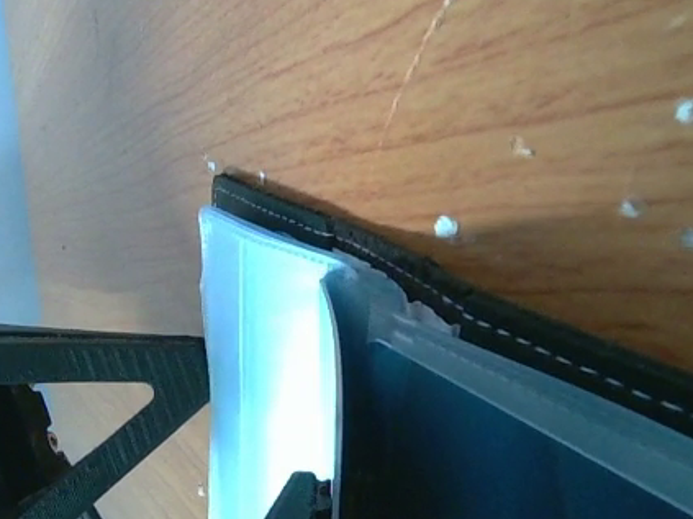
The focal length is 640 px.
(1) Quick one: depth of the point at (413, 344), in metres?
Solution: Approx. 0.093 metres.
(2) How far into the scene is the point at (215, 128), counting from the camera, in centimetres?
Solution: Approx. 16.8 centimetres.
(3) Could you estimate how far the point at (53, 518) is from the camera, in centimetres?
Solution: Approx. 14.9 centimetres.
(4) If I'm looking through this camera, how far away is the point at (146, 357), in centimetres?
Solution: Approx. 16.0 centimetres.
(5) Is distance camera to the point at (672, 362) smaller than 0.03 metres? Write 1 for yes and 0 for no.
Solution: 0
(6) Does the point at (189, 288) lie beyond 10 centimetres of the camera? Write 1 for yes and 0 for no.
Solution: 1
